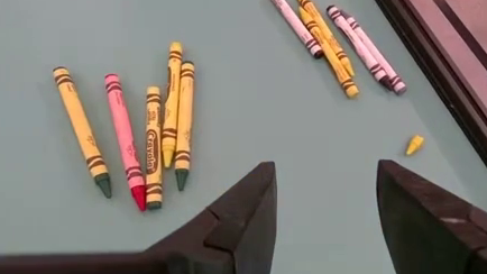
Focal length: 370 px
[request] I want to add a text label beside the red crayon at (117, 103) on its side facing the gripper. Should it go to the right or left of the red crayon at (117, 103)?
[reply] right
[request] To set a cup down as far from the red crayon at (117, 103) as possible, which side of the image should it go on, right or left?
[reply] right
[request] Which of the yellow-green crayon at (182, 160) or the yellow crayon at (176, 51) sits with a smaller gap to the image's upper border?
[reply] the yellow crayon
